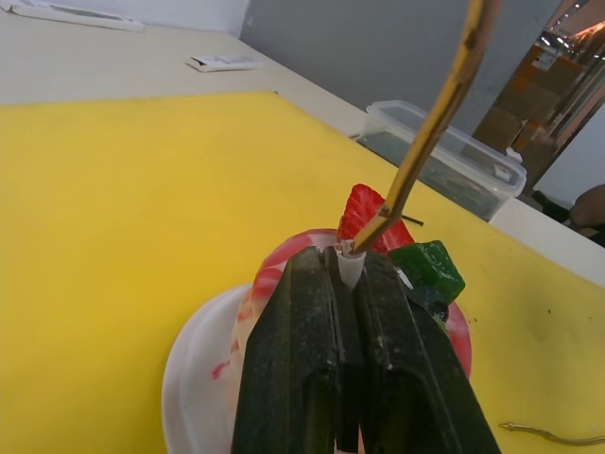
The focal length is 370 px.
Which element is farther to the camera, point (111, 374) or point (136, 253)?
point (136, 253)

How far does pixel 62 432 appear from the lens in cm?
12.5

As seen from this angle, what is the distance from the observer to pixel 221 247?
0.229 metres

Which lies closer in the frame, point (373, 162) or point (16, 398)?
point (16, 398)

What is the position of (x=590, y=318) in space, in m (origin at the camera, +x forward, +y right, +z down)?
(0.335, 0.262, 0.083)

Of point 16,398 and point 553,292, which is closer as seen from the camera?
point 16,398

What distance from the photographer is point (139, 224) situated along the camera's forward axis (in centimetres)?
21.7

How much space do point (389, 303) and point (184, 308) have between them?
0.462ft

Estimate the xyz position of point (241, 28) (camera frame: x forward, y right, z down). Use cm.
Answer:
(81.6, -13.3, -43.6)

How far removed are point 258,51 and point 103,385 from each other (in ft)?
2.651

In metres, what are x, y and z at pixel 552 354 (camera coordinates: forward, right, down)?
(0.270, 0.184, 0.093)

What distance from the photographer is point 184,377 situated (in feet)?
0.465

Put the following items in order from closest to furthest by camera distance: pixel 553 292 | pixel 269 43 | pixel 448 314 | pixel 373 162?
pixel 448 314 < pixel 553 292 < pixel 373 162 < pixel 269 43

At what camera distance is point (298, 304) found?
0.064m

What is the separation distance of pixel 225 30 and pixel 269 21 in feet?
0.317

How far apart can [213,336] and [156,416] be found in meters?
0.035

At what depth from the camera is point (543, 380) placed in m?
0.242

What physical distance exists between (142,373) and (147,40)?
55.6 cm

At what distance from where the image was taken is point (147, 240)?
0.210 metres

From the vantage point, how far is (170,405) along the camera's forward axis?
0.443 ft

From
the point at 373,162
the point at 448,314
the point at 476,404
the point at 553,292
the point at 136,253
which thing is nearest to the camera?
the point at 476,404

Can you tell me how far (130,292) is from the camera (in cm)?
17.9

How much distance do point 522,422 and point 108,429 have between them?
209 mm
